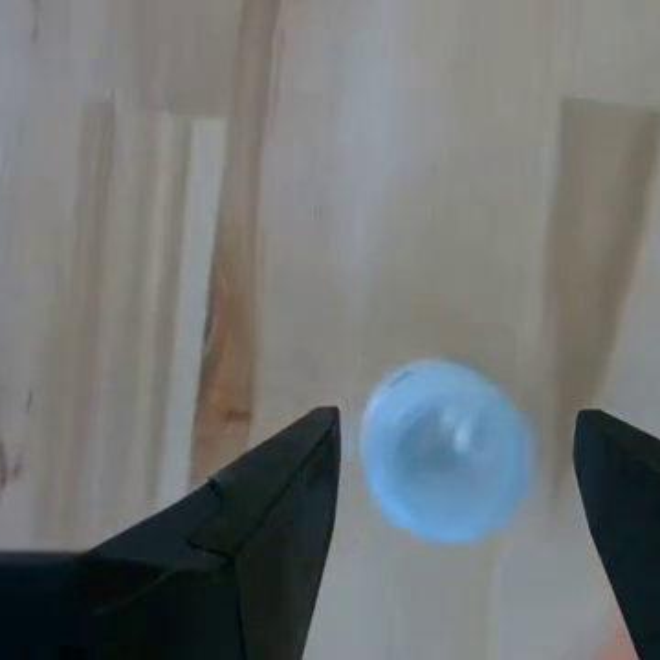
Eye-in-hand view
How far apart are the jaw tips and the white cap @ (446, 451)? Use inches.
approx. 0.2 inches

